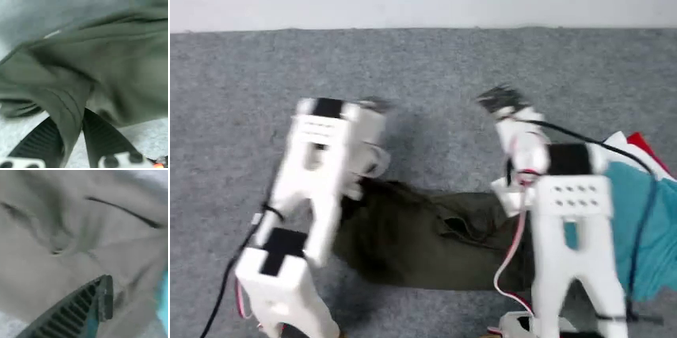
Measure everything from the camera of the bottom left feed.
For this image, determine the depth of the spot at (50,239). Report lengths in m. 0.227 m.
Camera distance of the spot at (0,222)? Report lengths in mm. 225 mm.
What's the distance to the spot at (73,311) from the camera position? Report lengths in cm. 11.0 cm.
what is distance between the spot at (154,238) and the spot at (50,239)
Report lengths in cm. 8.0 cm.
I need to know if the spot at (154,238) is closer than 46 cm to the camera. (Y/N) Y.
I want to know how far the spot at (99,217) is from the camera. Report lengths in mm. 219 mm.
